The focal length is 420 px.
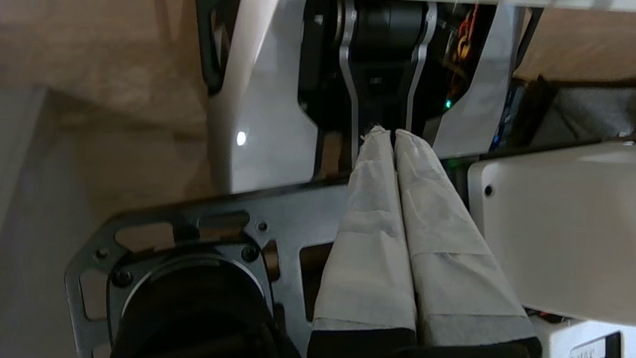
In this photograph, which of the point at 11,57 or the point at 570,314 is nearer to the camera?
the point at 570,314

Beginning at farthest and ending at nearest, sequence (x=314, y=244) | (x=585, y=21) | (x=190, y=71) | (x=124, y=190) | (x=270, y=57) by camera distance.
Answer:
(x=585, y=21) > (x=124, y=190) > (x=190, y=71) > (x=270, y=57) > (x=314, y=244)

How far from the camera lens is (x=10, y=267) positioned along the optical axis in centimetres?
58.2

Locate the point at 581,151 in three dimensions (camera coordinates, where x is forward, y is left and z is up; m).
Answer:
(0.326, -0.219, 0.023)

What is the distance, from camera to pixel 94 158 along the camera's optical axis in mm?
882

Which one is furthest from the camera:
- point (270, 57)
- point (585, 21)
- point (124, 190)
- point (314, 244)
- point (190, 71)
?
point (585, 21)

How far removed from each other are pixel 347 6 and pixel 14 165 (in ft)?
1.79

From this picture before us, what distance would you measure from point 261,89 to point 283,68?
46 mm

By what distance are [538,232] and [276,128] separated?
1.540 feet

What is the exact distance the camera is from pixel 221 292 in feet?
0.80

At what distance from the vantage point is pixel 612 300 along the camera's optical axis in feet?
0.94

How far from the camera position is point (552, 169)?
1.072 feet

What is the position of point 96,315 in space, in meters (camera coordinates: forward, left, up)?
(0.279, 0.138, -0.086)

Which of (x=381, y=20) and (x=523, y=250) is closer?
(x=523, y=250)

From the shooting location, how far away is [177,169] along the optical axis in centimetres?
94.3

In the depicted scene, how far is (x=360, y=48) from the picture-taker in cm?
65.0

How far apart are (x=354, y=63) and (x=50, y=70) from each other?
1.681 feet

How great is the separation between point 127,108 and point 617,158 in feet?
2.63

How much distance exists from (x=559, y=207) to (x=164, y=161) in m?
0.80

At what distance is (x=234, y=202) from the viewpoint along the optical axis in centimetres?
30.0

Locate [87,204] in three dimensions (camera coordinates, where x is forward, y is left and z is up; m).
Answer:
(0.905, 0.468, -0.052)

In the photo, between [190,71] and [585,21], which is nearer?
[190,71]

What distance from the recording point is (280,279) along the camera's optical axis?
0.31m
